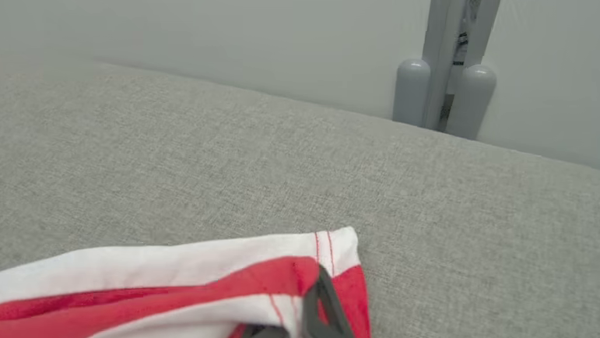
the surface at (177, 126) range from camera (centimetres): 27.1
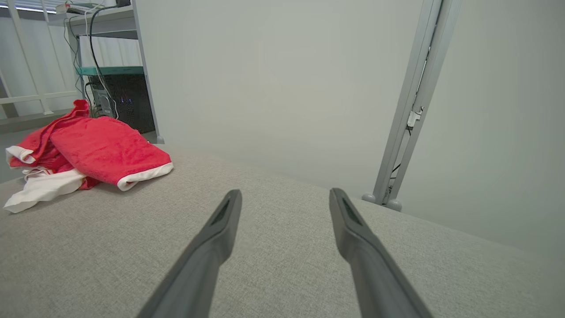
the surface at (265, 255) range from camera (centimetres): 24.3
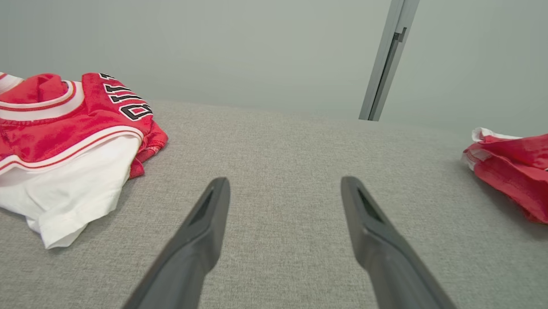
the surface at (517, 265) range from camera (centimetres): 22.5
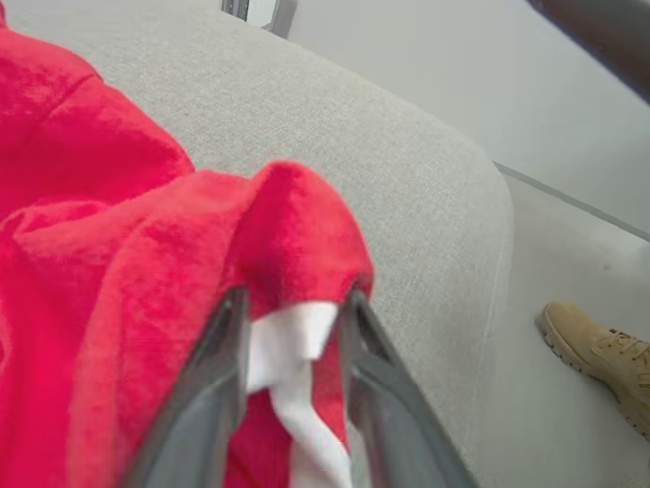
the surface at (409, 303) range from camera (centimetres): 26.3
